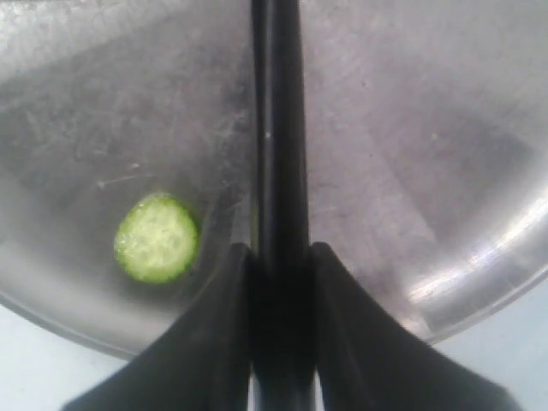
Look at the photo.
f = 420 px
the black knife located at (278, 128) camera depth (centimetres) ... 10.9
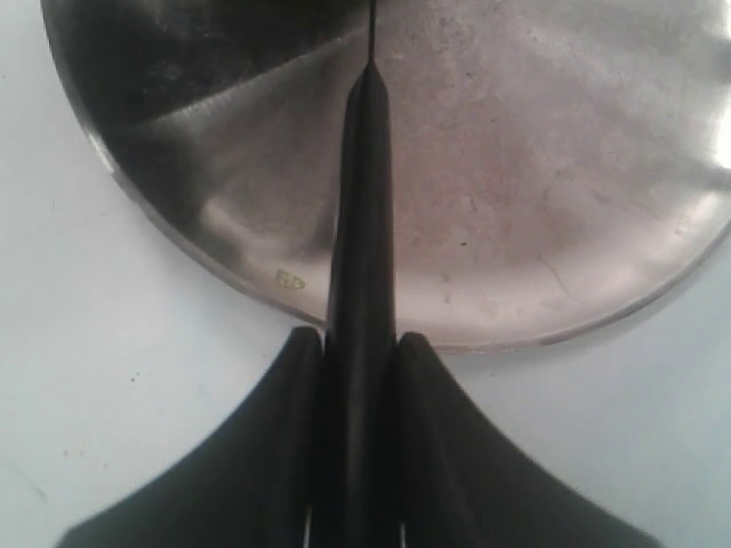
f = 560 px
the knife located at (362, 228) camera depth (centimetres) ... 12.4
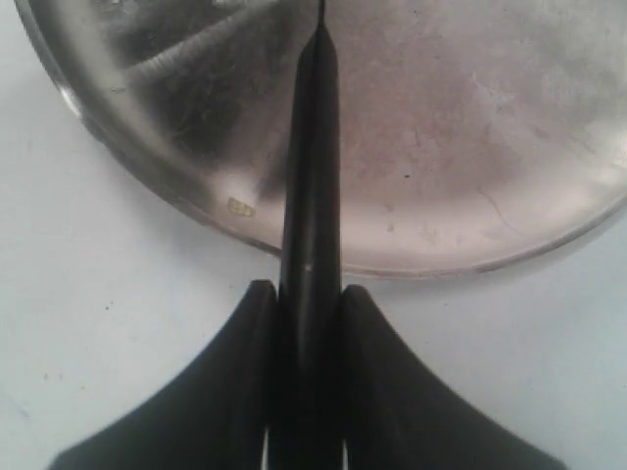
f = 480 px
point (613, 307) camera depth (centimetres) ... 17.3
